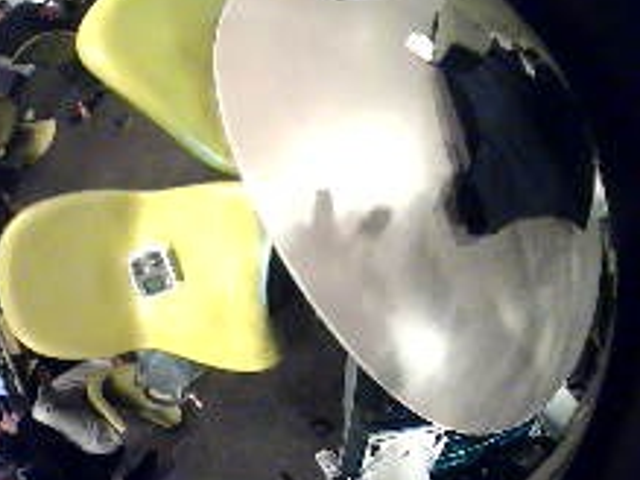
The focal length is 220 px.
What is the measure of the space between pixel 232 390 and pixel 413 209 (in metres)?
1.191

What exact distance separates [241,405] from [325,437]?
505 millimetres

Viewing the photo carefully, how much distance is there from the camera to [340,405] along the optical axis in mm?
945

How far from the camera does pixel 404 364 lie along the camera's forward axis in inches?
7.79

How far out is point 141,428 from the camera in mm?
528

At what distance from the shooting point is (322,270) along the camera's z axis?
0.649 ft

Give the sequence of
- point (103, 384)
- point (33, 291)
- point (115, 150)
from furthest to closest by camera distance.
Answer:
point (115, 150), point (103, 384), point (33, 291)

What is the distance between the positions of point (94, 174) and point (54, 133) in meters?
1.025

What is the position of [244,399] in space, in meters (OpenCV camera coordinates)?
(-0.333, 0.839, 0.918)

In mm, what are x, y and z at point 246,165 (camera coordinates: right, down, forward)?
(-64, -73, 198)

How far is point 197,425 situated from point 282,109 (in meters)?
1.567

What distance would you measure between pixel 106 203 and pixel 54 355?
420mm

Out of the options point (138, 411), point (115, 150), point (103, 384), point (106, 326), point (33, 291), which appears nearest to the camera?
point (33, 291)

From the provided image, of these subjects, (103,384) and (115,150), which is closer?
(103,384)

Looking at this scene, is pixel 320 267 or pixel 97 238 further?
pixel 97 238

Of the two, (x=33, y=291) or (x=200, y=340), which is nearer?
(x=33, y=291)

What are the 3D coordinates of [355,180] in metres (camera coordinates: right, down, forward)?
(0.032, -0.052, 0.201)

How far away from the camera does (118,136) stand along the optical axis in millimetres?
962

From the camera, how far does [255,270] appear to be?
1.704 feet

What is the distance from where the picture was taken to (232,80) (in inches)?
7.87

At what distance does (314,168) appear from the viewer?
200 millimetres

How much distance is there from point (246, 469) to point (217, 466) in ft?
0.716

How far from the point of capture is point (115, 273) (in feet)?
1.426
